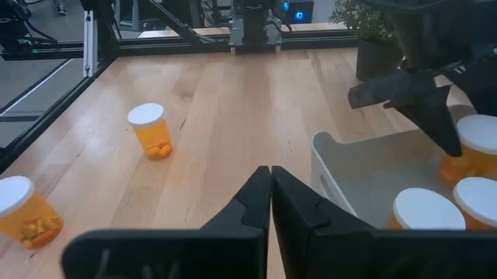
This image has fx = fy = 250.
A robot must reject the incorrect claim about distance to the camera. Which does it reject: the pill bottle at (147, 115) is nearer or the white cap at (425, 211) is nearer?
=> The pill bottle is nearer.
Suppose the white cap at (425, 211) leans over sideways onto the pill bottle at (147, 115). Which side of the white cap at (425, 211) should be propped, right or left, camera's view?
=> Left.
To reach the pill bottle at (147, 115) from the image centre, should the gripper move towards or away from the image's right edge?
=> Away from.
After turning the picture upside down, would the pill bottle at (147, 115) end up nearer the bottom edge than the white cap at (425, 211)?
=> Yes.
Scanning the photo from top to bottom, do you reach the pill bottle at (147, 115) before the white cap at (425, 211)?
=> Yes.
To move the white cap at (425, 211) away from the middle of the image, do I slide it right or left?
=> Right.
